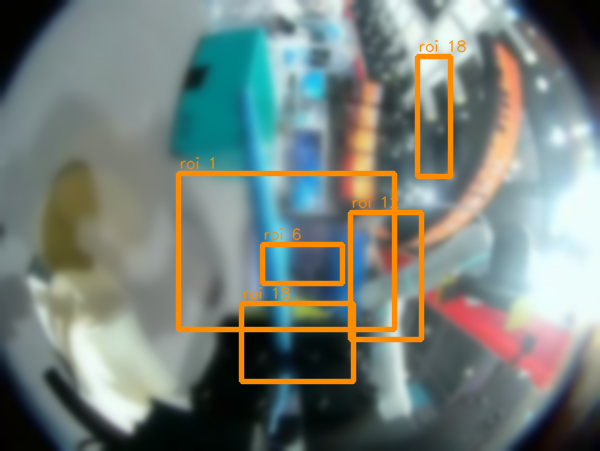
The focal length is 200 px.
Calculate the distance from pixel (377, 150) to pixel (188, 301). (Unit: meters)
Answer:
Around 7.69 m.
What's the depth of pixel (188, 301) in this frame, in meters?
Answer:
Around 0.37 m.
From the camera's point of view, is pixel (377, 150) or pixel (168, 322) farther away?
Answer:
Pixel (377, 150).
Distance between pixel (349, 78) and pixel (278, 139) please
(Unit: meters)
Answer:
Around 3.89 m.
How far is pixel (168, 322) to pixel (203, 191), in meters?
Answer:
Around 0.31 m.
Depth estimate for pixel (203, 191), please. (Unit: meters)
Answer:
Around 0.45 m.
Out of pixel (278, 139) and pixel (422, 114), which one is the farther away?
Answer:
Pixel (278, 139).
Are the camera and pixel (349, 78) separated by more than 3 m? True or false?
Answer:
True.
